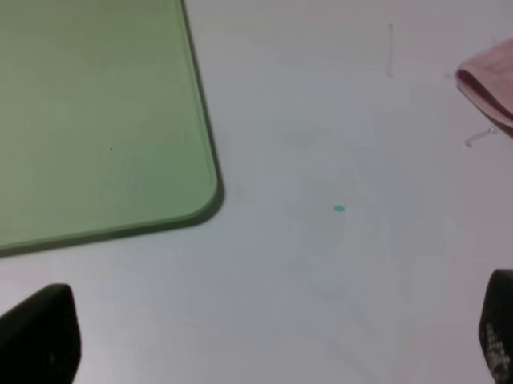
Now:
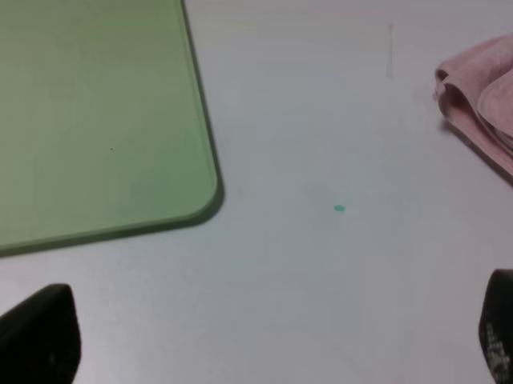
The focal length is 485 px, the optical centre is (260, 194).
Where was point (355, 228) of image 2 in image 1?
[355, 228]
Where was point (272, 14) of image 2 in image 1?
[272, 15]
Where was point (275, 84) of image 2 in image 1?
[275, 84]
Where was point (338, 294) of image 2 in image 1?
[338, 295]
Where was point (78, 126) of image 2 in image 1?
[77, 125]
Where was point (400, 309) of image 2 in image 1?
[400, 309]
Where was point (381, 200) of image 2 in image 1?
[381, 200]
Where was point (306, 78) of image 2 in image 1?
[306, 78]
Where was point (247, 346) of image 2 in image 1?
[247, 347]
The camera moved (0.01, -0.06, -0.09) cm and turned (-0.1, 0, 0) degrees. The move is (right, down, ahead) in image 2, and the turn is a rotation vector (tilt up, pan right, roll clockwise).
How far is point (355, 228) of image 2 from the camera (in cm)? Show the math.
In image 1: (355, 228)
Lens distortion: small
Corrected for the turn = (355, 228) rotated by (0.1, 0, 0) degrees = (355, 227)
Shift in y = 227 - 228 = -1 px, too small to triangulate
Depth: about 40.4 cm
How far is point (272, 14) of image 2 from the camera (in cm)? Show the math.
In image 1: (272, 15)
Lens distortion: small
Corrected for the turn = (272, 15) rotated by (0.1, 0, 0) degrees = (272, 14)
Shift in x = 272 - 272 = 0 px, too small to triangulate
Depth: about 54.1 cm
